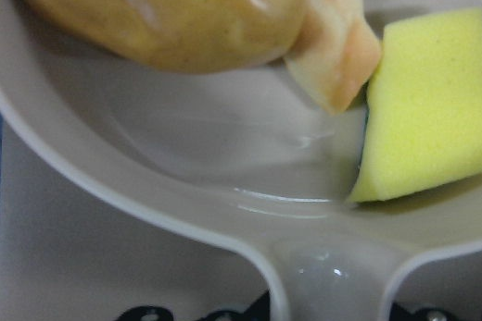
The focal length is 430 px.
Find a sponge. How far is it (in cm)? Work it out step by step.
Pixel: (438, 129)
Edges: (397, 22), (435, 186)
Size in the image = √((435 − 397)² + (186 − 22)²) = 168 px
True size ≈ 6.6 cm
Depth = focal length × true size ÷ size in the image = 430 × 6.6 ÷ 168 = 16.9 cm
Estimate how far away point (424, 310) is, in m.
0.110
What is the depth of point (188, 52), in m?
0.141
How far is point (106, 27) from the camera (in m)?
0.138
